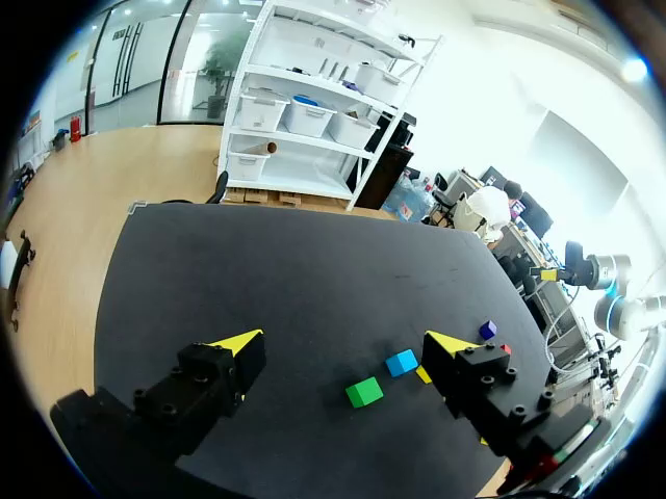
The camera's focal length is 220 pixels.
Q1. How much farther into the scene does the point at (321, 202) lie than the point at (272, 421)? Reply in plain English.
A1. Roughly 1.75 m.

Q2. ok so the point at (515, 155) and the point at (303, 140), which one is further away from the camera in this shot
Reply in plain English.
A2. The point at (515, 155) is the farther one.

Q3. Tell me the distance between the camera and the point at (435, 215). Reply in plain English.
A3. It's about 2.54 m away.

